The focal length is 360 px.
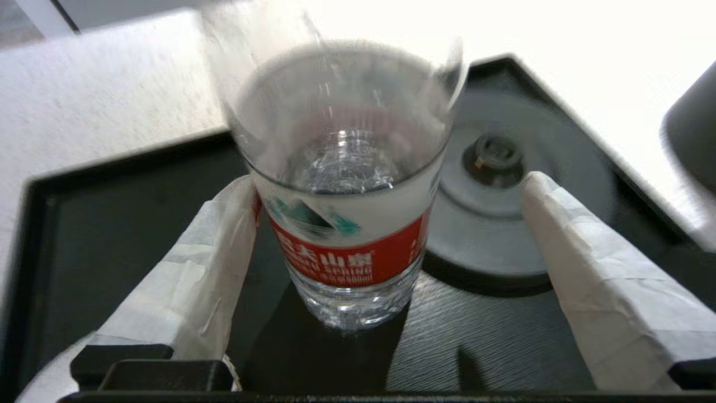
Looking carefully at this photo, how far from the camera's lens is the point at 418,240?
13.2 centimetres

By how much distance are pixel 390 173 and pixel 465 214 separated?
0.404 ft

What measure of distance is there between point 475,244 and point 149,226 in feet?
0.663

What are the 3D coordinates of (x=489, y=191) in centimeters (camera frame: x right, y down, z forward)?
(7.6, -0.9, 21.2)

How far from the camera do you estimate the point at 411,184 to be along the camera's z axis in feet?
0.317

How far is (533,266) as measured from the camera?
18.8 centimetres

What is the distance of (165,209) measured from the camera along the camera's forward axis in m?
0.242

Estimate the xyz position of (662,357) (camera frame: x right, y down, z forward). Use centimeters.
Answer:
(5.8, 2.9, 6.9)

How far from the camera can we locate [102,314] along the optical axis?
20.3 centimetres

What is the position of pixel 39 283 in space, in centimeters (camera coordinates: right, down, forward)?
(-18.7, 4.5, 21.2)

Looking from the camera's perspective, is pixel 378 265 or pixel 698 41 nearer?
pixel 378 265

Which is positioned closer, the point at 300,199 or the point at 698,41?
the point at 300,199

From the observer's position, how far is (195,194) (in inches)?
9.73

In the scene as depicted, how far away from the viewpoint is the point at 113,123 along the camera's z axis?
300 mm

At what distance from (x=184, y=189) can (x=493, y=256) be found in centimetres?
20.3

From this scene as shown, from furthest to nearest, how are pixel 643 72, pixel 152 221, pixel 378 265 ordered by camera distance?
pixel 643 72 → pixel 152 221 → pixel 378 265

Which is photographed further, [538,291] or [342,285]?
[538,291]

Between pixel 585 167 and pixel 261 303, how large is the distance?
21.0 cm

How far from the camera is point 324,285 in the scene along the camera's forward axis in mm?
139

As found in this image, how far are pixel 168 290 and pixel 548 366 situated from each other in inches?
6.90

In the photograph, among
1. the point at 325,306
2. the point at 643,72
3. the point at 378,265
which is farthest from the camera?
the point at 643,72

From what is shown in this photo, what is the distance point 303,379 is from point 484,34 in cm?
32.4

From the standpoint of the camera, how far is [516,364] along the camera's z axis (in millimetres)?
178
